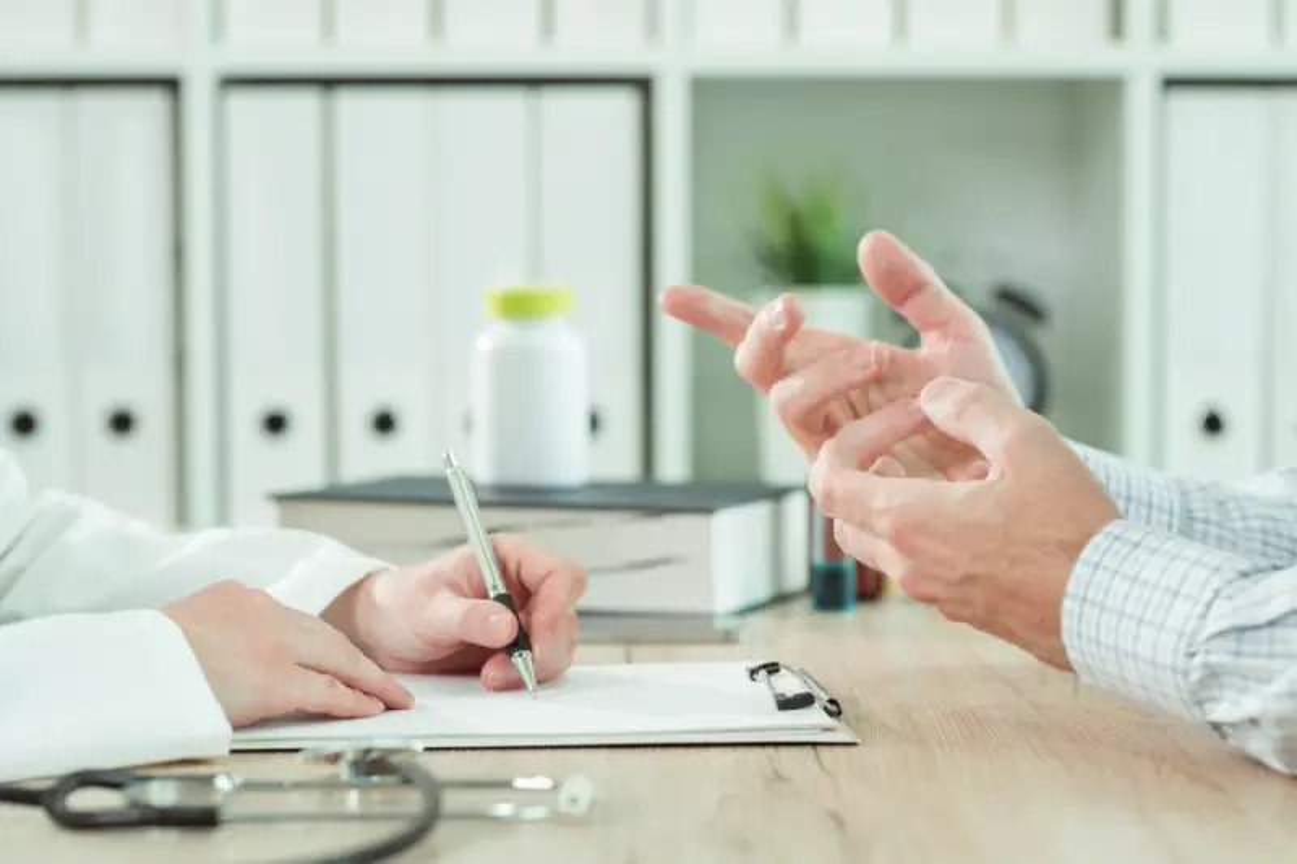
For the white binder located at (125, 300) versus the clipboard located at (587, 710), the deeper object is the white binder.
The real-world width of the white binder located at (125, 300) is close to 3 inches.
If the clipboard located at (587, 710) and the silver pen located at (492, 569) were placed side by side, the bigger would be the clipboard.
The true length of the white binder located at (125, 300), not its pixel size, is 14 inches.
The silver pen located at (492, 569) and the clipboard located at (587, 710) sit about 4 inches from each other.
